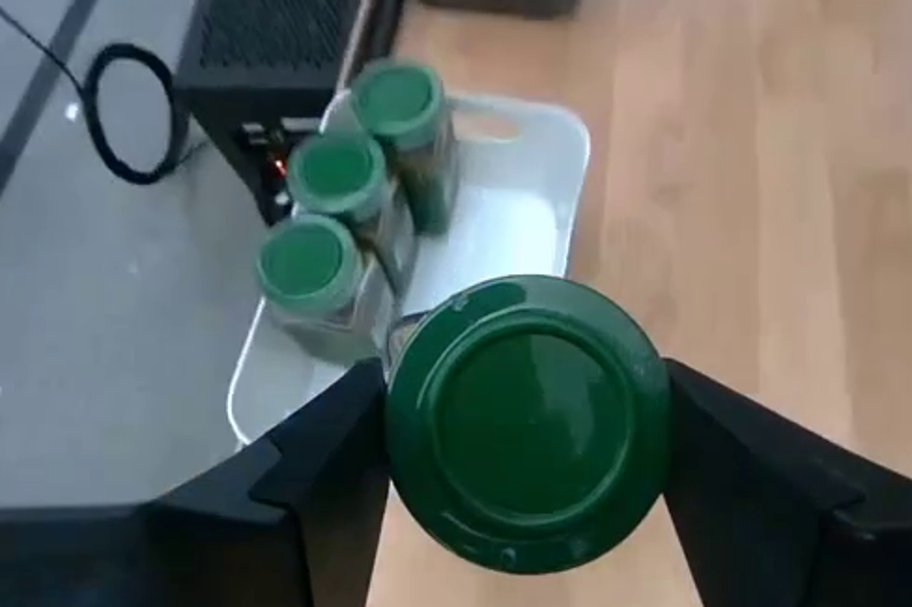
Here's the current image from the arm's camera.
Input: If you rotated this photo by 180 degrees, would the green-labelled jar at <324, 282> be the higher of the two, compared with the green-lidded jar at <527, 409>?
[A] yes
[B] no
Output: [B]
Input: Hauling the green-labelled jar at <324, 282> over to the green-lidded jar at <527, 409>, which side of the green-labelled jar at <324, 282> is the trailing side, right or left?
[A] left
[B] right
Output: [A]
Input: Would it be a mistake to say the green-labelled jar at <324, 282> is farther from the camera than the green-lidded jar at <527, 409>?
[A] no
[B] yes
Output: [A]
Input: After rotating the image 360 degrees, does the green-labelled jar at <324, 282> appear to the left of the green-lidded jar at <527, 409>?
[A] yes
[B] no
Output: [A]
